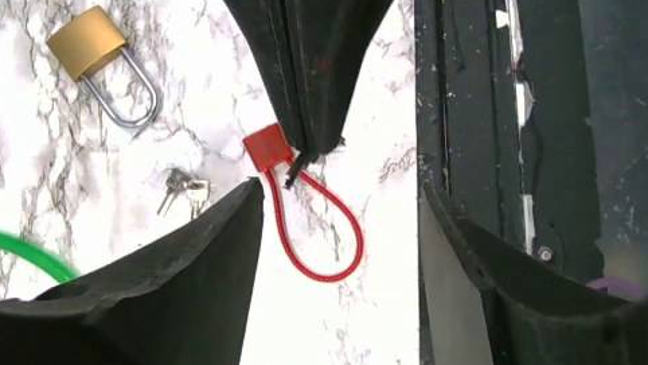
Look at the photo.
Query: Find the true width of the brass padlock.
Result: ~4.6cm
Query: Give an estimate of the distance between the brass padlock at [89, 41] and the key at [176, 182].
Result: ~14.5cm
Query: How far does the key at [176, 182] lie from the point of view of this shot?
Result: ~44.7cm
Query: Okay, and how long is the brass padlock?
Result: ~11.2cm
Query: At what distance from the camera does the brass padlock appear?
Result: ~45.3cm
